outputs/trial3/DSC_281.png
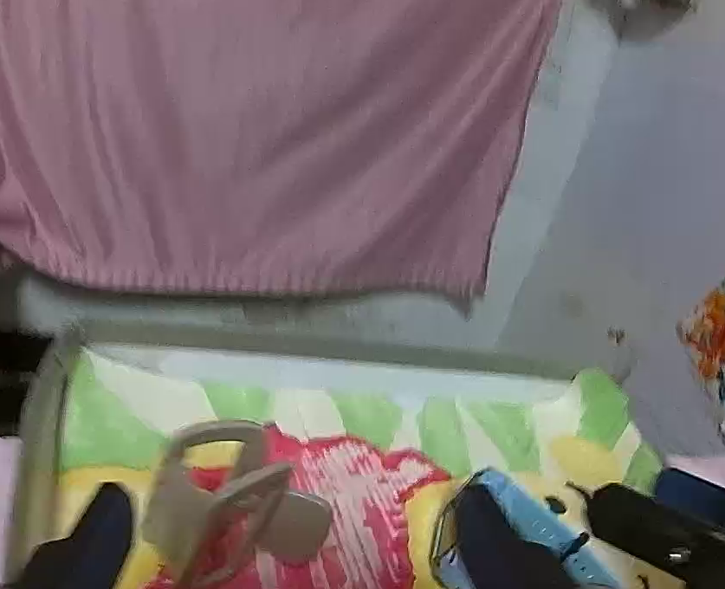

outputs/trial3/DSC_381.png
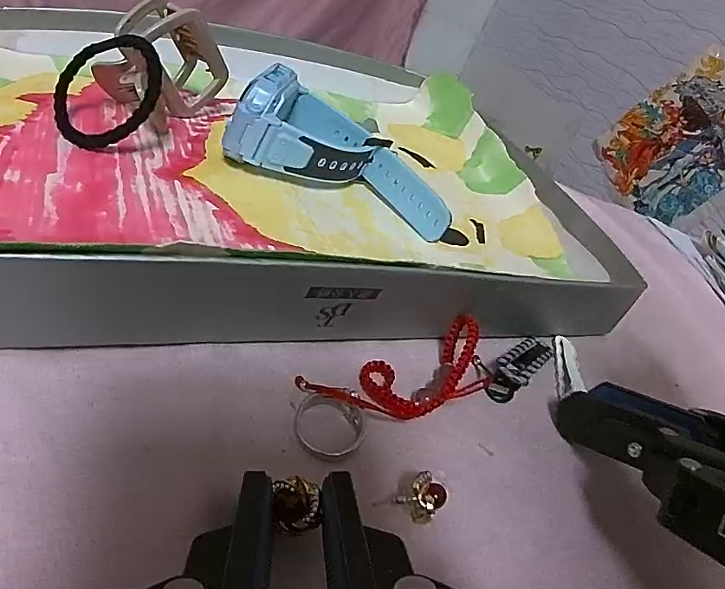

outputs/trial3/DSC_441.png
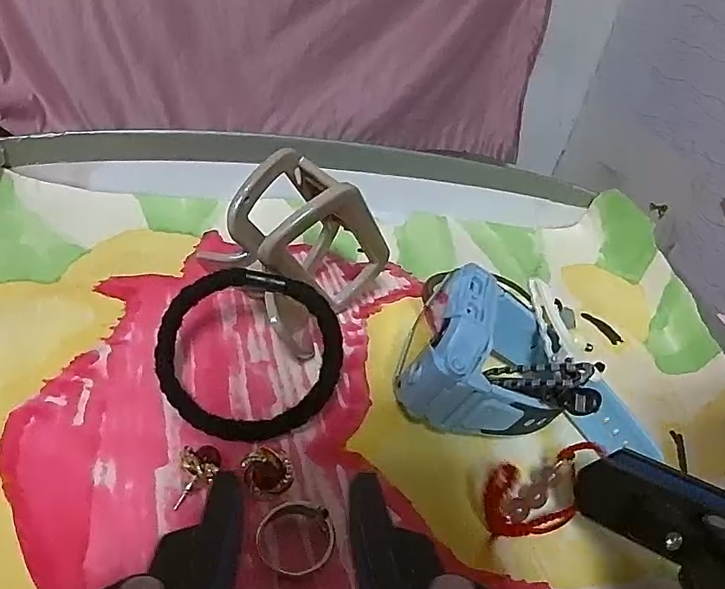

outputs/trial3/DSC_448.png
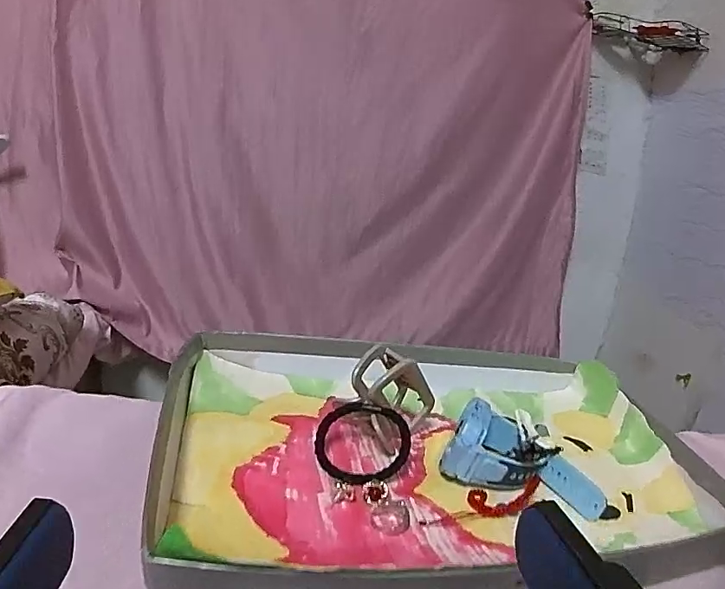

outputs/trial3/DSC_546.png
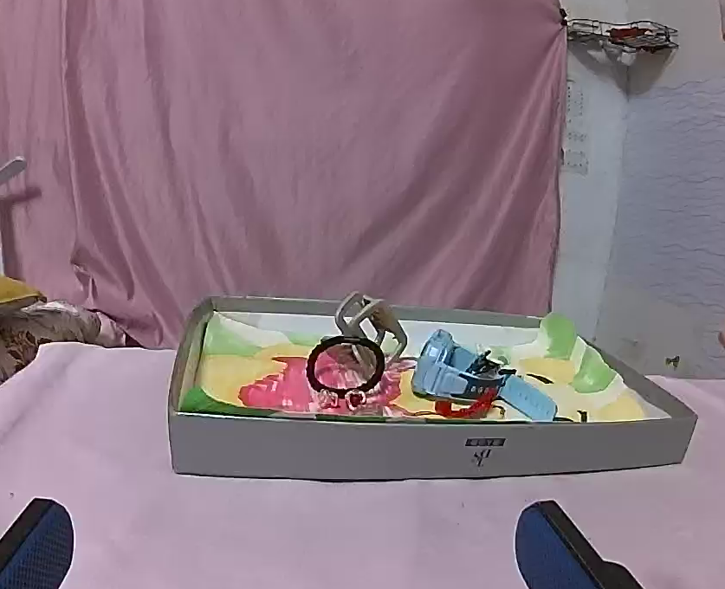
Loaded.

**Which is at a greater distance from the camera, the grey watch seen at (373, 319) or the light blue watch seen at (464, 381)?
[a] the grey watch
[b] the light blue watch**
a

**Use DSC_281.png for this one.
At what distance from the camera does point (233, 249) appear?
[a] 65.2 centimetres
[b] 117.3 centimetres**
b

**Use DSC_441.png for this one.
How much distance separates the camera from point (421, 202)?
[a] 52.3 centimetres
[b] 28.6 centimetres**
b

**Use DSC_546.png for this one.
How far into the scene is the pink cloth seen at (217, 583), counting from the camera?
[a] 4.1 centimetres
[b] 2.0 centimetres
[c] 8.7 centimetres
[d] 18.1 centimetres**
d

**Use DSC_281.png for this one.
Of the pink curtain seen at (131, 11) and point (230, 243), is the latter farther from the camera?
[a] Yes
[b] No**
a

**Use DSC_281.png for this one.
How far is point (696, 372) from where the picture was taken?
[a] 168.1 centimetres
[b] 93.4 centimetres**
b

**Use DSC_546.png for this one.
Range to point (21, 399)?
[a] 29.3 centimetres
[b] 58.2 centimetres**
a

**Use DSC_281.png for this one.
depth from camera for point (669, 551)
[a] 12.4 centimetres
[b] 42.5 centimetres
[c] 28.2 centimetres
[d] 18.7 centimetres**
a

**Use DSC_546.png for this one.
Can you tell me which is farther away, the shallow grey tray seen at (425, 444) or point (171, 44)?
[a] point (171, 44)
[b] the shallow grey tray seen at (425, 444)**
a

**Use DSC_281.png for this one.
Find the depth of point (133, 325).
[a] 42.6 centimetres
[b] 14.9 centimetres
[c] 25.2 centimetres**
c

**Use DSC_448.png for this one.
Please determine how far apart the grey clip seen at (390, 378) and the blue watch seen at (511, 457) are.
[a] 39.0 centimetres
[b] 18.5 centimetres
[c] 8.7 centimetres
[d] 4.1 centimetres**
c

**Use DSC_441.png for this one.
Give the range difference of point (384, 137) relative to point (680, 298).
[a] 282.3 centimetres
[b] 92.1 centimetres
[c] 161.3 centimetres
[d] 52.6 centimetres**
b

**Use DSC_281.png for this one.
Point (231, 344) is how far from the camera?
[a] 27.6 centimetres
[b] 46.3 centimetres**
a

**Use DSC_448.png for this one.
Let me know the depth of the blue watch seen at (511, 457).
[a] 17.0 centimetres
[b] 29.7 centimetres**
b

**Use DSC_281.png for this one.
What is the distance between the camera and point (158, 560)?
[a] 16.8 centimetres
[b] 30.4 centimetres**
a

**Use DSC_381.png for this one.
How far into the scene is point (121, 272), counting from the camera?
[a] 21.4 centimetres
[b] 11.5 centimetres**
b

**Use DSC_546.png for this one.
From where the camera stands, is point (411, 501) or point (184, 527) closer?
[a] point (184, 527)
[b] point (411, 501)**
a

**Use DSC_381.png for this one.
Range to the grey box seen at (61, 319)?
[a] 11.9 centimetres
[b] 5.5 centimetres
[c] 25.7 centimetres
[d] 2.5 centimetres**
a

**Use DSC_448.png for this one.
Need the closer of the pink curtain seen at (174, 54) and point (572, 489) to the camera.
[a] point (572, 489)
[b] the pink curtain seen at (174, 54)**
a

